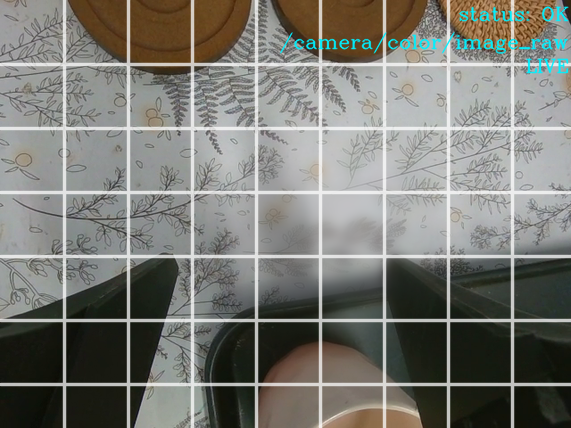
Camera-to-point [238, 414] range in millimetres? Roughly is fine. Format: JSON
{"answer_mm": 220}
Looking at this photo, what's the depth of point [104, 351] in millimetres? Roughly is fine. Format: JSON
{"answer_mm": 92}
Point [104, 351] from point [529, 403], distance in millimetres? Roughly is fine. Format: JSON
{"answer_mm": 98}
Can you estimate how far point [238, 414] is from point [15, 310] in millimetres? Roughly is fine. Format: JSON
{"answer_mm": 148}
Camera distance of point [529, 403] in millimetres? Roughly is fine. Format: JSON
{"answer_mm": 65}
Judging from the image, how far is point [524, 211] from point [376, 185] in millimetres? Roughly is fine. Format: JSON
{"answer_mm": 120}
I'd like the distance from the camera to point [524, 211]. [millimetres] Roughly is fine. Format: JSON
{"answer_mm": 258}
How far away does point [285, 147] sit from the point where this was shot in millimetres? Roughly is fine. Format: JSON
{"answer_mm": 228}
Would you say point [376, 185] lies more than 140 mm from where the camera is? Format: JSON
{"answer": true}
